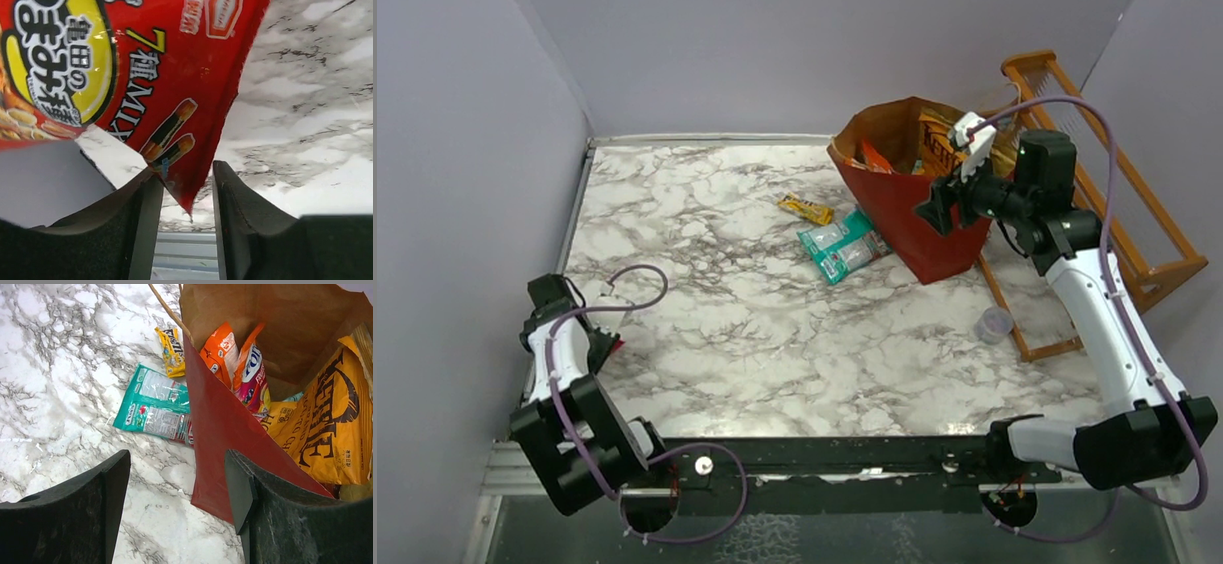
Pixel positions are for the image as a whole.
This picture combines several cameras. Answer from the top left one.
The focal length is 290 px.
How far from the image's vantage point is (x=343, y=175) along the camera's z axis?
0.156m

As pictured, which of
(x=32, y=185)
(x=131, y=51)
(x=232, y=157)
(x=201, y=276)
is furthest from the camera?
(x=201, y=276)

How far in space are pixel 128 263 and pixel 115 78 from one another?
54 millimetres

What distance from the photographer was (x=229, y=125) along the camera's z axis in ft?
0.509

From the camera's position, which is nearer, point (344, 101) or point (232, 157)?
point (344, 101)

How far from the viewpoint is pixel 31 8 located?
0.079 m

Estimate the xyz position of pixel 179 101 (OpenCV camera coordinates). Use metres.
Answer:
(-0.002, -0.012, 0.092)

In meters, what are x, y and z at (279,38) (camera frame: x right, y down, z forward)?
(0.038, -0.041, 0.115)

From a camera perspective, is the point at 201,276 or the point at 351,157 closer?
the point at 351,157

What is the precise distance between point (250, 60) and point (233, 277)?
0.282 ft

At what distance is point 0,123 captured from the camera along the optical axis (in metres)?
0.100

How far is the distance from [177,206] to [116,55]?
165mm

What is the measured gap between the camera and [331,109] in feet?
0.428

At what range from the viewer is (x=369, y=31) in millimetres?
103

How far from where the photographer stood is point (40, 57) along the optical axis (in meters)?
0.083

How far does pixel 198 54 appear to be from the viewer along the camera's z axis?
8.6 centimetres

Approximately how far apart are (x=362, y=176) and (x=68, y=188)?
8.38 inches

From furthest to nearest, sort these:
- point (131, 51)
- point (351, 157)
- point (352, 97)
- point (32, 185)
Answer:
point (32, 185) → point (351, 157) → point (352, 97) → point (131, 51)

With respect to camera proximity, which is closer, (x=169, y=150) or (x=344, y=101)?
(x=169, y=150)

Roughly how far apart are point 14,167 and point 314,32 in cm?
20.5

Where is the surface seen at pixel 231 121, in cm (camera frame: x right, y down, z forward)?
(2.4, -1.0, 15.3)

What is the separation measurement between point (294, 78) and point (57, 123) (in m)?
0.096

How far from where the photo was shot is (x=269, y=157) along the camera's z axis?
0.163 m
